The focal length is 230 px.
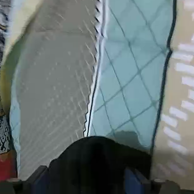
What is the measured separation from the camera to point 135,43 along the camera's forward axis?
0.141 metres

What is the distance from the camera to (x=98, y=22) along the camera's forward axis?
17.3 cm

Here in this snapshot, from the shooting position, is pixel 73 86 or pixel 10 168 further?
pixel 10 168

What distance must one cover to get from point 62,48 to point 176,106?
0.148 m

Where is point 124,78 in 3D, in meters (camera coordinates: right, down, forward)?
(0.018, -0.012, 0.152)

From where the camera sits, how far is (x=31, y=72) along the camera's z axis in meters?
0.309

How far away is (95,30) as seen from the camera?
0.178 meters

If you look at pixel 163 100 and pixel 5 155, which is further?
pixel 5 155

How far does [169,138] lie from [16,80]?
0.993ft

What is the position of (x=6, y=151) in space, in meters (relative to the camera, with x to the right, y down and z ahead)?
(-0.222, 0.131, 0.527)

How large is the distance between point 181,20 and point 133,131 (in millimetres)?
74

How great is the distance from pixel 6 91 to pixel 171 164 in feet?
1.363

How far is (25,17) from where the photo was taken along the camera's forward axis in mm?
323

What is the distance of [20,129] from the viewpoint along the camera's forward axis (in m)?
0.374

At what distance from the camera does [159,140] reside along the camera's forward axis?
127 mm

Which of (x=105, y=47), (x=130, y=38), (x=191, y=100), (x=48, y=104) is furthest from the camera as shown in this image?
(x=48, y=104)

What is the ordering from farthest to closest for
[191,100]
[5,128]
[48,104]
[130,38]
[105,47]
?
[5,128]
[48,104]
[105,47]
[130,38]
[191,100]

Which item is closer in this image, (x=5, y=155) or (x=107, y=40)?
(x=107, y=40)

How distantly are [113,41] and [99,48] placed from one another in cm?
1.8

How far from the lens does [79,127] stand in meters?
0.209

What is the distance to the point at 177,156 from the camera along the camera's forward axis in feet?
0.379

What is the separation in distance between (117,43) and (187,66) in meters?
0.060

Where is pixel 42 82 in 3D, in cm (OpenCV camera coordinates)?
(-6.8, -1.8, 28.3)
